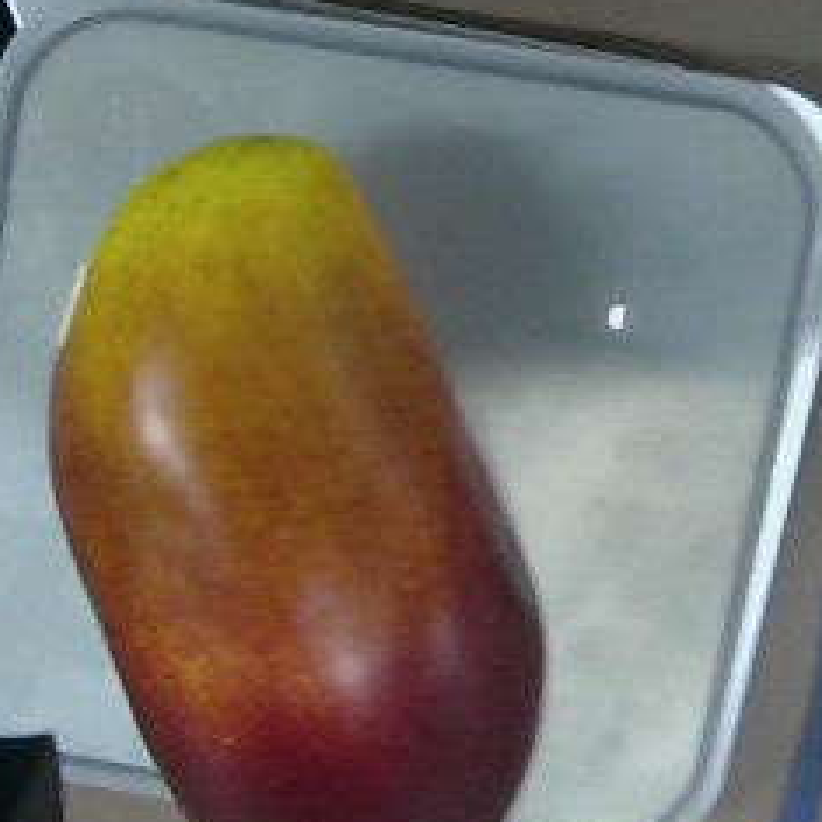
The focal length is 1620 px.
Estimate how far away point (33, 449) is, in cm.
29.0
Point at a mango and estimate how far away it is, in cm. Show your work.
Position in the image: (288, 533)
Opposite edges: (99, 613), (476, 455)
Size in the image = √((476 - 99)² + (613 - 455)²) = 409 px
Actual size ≈ 5.9 cm
Distance = focal length × actual size / size in the image = 1620 × 5.9 / 409 = 23.4 cm
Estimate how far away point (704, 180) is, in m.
0.276
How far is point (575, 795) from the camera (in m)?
0.290
